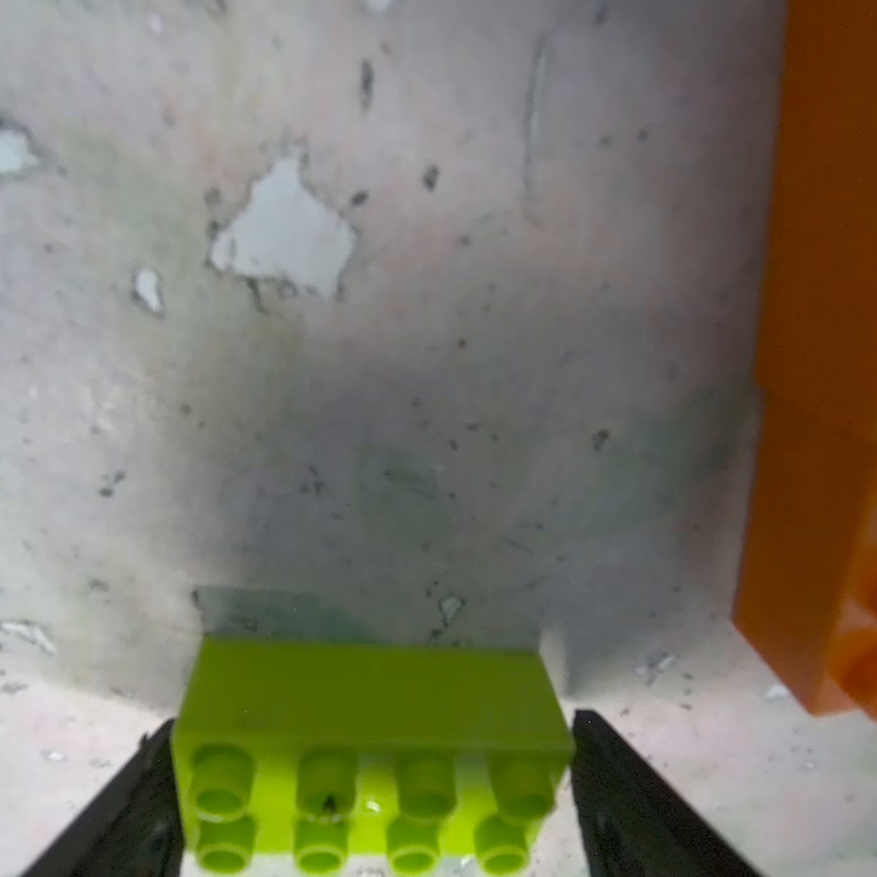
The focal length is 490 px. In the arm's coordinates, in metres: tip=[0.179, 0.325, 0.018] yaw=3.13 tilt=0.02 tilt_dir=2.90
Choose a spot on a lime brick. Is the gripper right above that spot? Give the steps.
Lime brick: pixel (372, 765)
Going straight down, the gripper lands at: (372, 734)
Gap right in the image ≈ 0.000 m
Gap up in the image ≈ 0.012 m (as if seen from straight overhead; perspective puts the point's pixel below the landing spot)
Image right, in the arm's axes = (cos(yaw), sin(yaw)) = (cos(3.13), sin(3.13)) = (-1.000, 0.012)
Image up, in the arm's axes = (-sin(yaw), cos(yaw)) = (-0.012, -1.000)
Move = gap right × image right + gap up × image up = 0.000 × (-1.000, 0.012) + 0.012 × (-0.012, -1.000) = (0.000, -0.012) m
Goal = tip + move = (0.179, 0.325) + (0.000, -0.012) = (0.179, 0.313) m
Distance to move = √(0.000² + (-0.012)²) = 0.012 m
Lined up (within 0.02 m)? 0.012 < 0.02, so yes
